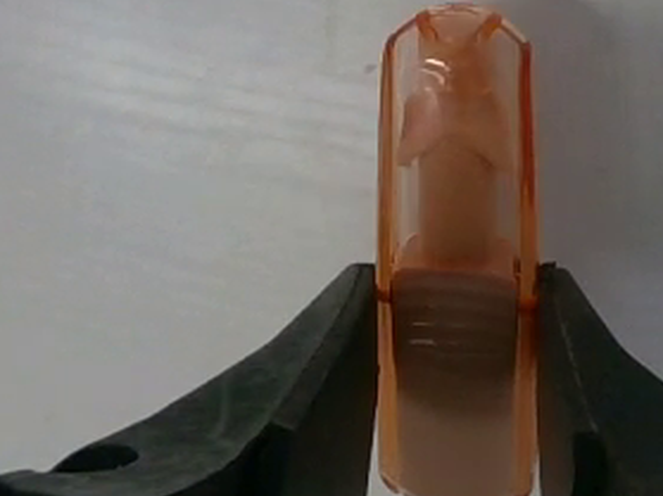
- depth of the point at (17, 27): 167 mm
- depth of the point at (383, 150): 142 mm
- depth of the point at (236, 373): 103 mm
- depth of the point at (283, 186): 170 mm
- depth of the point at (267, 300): 183 mm
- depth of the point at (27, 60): 170 mm
